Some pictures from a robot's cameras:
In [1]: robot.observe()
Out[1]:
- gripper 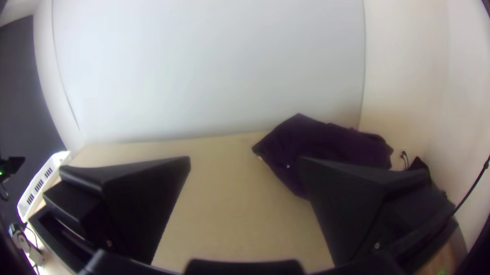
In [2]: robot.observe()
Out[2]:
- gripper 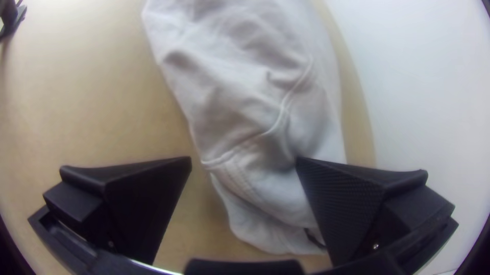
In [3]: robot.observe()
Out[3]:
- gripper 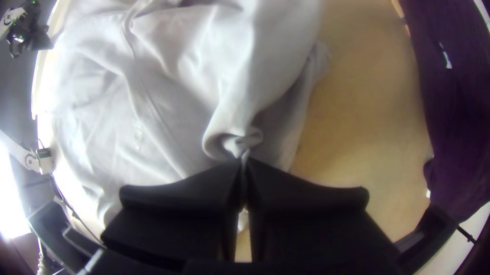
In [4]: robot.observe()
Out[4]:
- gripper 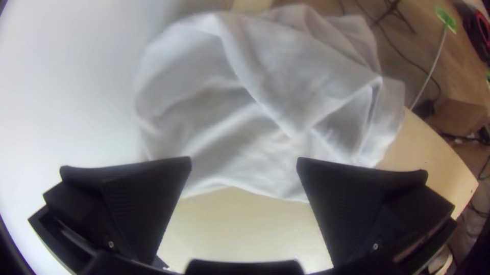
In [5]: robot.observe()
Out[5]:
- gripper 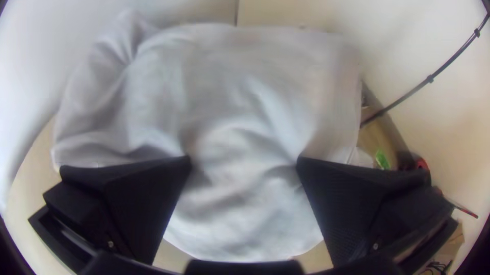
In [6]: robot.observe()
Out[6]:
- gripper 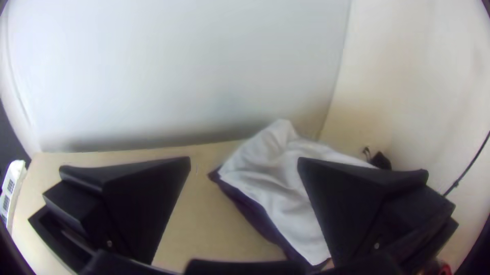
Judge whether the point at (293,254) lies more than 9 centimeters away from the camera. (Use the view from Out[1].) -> yes
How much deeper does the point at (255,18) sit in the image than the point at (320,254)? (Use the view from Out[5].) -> 55.6 centimeters
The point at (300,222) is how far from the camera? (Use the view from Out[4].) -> 27.4 centimeters
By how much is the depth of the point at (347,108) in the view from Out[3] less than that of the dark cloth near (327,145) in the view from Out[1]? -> 19.6 centimeters
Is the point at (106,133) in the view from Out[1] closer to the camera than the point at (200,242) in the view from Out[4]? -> no
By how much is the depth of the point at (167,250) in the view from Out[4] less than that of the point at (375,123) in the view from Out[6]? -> 36.4 centimeters
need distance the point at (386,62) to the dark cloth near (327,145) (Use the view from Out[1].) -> 54.6 centimeters
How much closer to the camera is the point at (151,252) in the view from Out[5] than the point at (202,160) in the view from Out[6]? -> 39.1 centimeters
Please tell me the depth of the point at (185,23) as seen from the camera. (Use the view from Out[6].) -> 45.1 centimeters
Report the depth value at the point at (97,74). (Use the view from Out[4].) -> 33.0 centimeters
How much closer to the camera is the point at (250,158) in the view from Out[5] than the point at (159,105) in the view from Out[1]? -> 57.6 centimeters
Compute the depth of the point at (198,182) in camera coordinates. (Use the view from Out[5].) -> 10.4 centimeters
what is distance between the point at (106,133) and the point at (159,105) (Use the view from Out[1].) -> 40.6 centimeters
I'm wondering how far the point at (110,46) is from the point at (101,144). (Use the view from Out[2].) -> 8.2 centimeters
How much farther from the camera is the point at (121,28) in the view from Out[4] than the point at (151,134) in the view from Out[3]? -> 15.3 centimeters
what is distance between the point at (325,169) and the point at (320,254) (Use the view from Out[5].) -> 20.0 centimeters
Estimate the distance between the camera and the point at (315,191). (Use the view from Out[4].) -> 8.2 centimeters
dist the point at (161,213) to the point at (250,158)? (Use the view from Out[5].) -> 6.3 centimeters
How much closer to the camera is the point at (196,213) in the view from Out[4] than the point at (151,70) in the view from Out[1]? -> 20.9 centimeters
